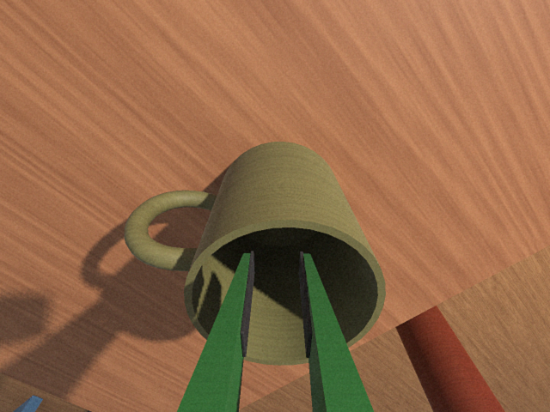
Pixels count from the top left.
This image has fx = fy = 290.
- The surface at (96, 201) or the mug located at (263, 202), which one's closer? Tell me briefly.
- Closer: the mug located at (263, 202)
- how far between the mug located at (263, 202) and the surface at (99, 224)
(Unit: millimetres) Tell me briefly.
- Straight line: 154 millimetres.
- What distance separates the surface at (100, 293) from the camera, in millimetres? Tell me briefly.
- Roughly 235 millimetres from the viewpoint.
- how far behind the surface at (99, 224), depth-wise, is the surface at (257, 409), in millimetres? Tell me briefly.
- 1366 millimetres, approximately.
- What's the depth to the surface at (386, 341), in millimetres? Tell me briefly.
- Looks like 1301 millimetres.
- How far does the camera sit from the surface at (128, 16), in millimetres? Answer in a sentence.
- I'd estimate 144 millimetres.
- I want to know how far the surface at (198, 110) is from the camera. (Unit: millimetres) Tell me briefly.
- Around 166 millimetres.
